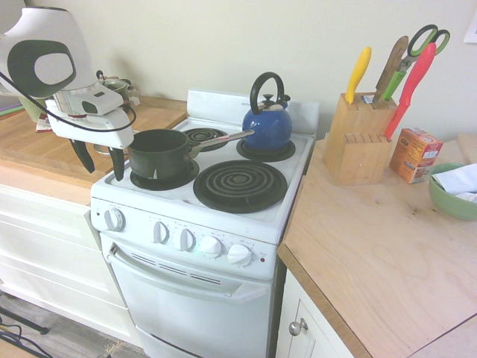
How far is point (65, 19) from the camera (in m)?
0.491
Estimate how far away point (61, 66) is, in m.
0.472
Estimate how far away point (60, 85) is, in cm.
47.9
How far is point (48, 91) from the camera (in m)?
0.467
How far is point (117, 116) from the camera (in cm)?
56.9
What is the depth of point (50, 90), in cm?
46.8
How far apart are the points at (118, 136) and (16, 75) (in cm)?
18.8
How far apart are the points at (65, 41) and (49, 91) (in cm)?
9.6
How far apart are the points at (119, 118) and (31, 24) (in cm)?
19.2
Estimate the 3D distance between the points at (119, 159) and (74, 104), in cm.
14.7
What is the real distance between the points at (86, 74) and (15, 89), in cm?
12.7
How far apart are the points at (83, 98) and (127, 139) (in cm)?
10.7
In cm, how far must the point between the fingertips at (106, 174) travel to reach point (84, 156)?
6.1
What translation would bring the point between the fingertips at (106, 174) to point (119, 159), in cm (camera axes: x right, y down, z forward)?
5.1, -3.1, -4.6
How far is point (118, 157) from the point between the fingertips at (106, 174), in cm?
8.2
